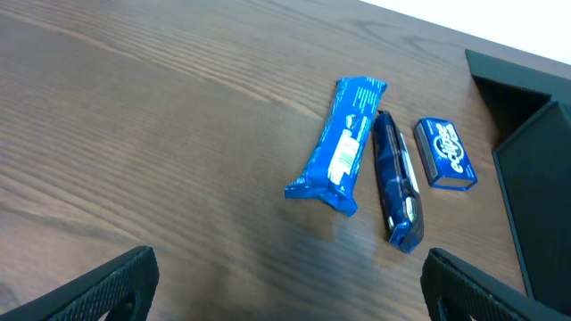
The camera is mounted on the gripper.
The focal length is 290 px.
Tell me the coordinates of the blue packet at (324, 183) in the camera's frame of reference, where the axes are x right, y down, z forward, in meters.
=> (0.027, 0.017, 0.217)
